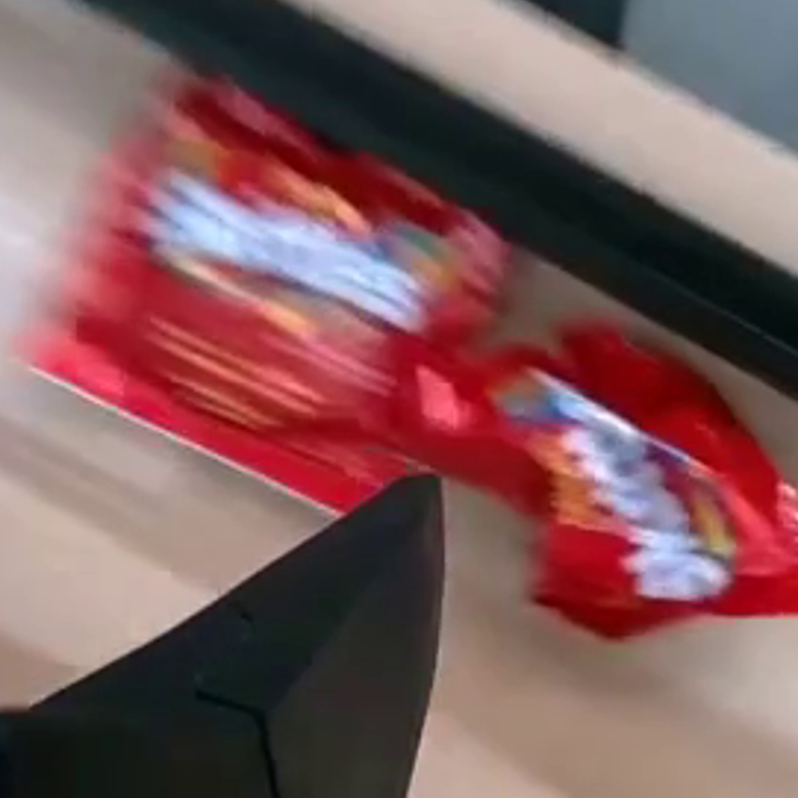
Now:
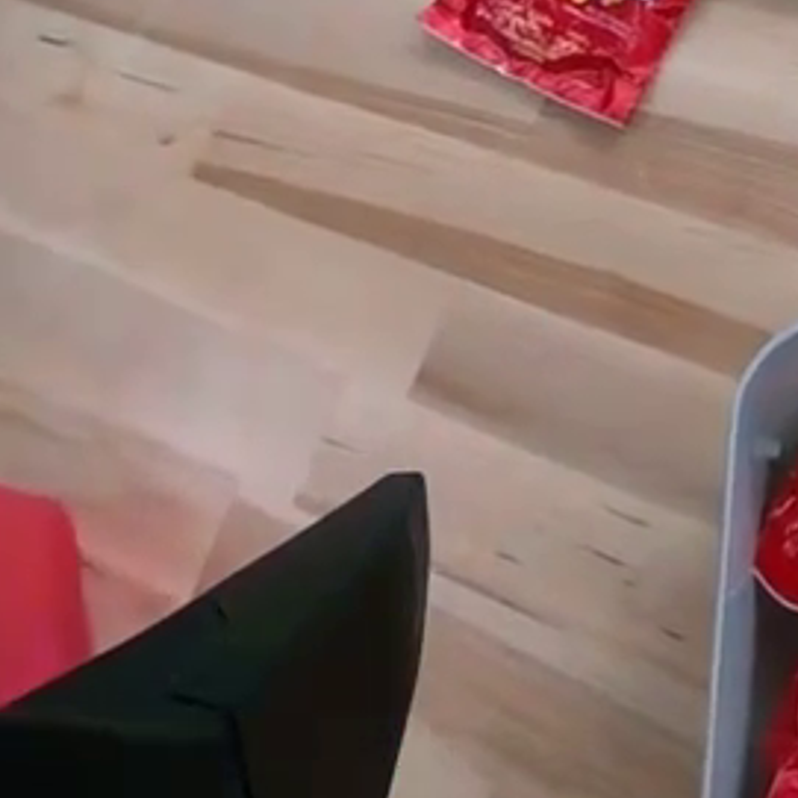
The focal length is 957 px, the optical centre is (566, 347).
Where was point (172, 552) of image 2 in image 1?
out of view
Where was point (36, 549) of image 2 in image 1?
out of view
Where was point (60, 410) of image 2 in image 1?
out of view
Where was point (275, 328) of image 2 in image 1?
out of view
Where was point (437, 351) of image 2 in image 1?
out of view
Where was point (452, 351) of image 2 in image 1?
out of view
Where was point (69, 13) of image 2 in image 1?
out of view
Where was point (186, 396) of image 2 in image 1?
out of view
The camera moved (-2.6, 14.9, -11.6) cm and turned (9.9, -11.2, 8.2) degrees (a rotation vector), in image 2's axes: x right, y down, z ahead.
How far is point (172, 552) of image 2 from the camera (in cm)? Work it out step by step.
Match in image 1: out of view, so can't triangulate
Depth by eye ≈ 32.1 cm
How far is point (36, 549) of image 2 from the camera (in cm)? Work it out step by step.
Match in image 1: out of view, so can't triangulate
Depth by eye ≈ 30.5 cm
